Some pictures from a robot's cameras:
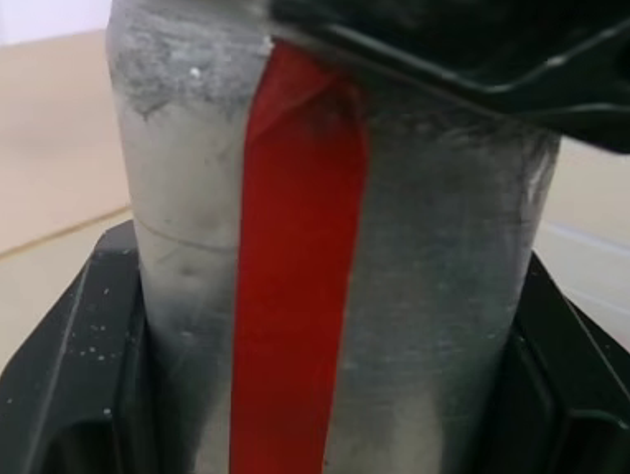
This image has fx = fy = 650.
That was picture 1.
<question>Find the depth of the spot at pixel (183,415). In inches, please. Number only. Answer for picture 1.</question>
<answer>2.7</answer>
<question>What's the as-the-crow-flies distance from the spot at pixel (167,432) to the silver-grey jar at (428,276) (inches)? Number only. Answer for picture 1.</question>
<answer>1.3</answer>
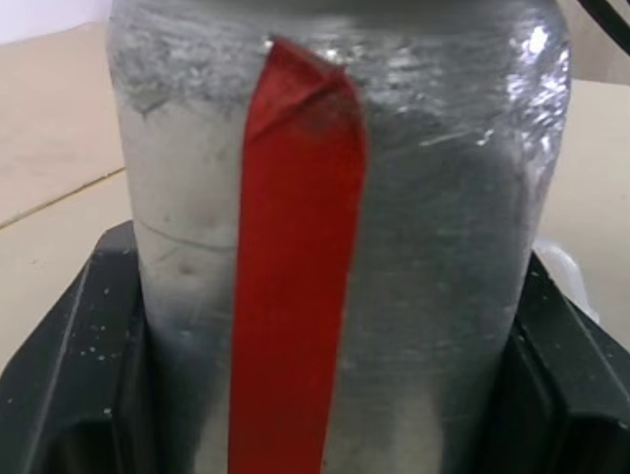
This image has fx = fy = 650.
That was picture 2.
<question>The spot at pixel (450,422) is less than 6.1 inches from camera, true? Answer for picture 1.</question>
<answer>Yes</answer>
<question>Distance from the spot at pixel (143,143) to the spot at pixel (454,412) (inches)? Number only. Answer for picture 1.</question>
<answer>1.6</answer>
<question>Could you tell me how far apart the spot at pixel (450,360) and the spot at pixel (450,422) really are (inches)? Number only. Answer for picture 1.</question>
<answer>0.3</answer>
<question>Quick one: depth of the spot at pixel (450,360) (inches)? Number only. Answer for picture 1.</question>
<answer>2.6</answer>
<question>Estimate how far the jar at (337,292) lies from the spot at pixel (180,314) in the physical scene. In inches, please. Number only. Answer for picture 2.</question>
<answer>0.6</answer>
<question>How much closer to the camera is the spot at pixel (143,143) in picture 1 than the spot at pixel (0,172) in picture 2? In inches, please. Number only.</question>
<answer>13.1</answer>
